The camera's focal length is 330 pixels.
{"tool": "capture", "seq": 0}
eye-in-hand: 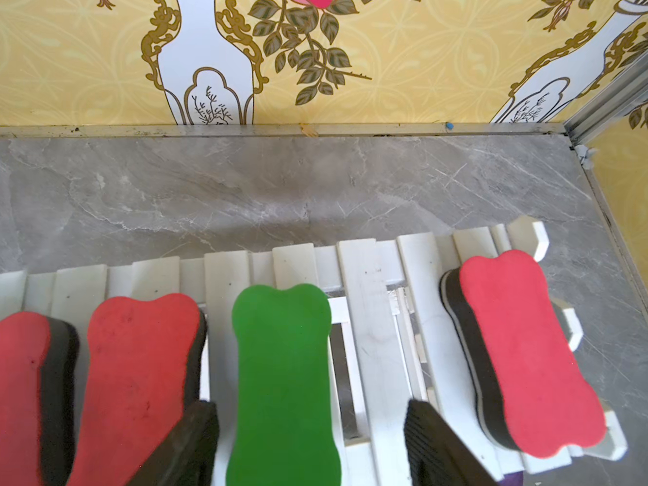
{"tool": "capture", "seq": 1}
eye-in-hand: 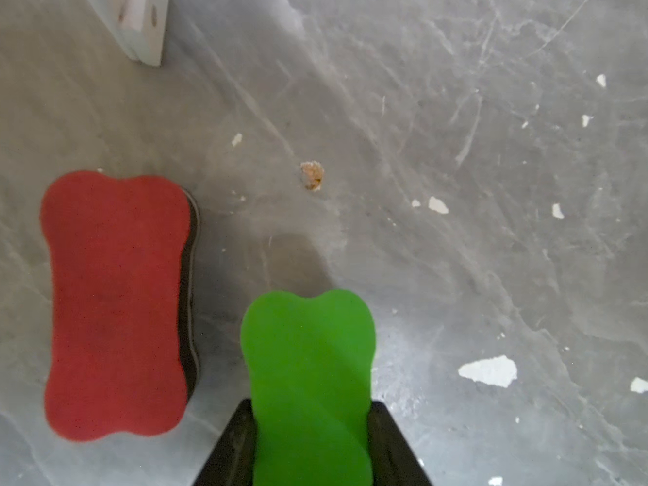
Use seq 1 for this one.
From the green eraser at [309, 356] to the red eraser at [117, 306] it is 57 mm.
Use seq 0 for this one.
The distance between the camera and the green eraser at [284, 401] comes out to 116 mm.
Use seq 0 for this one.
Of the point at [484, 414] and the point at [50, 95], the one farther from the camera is the point at [50, 95].
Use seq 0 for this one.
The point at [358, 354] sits 144 mm from the camera.
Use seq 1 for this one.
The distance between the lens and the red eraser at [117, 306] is 91 mm.
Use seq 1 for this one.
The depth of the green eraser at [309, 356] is 85 mm.
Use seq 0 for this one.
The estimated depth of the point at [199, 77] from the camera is 439 mm.
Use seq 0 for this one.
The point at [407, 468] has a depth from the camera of 133 mm.
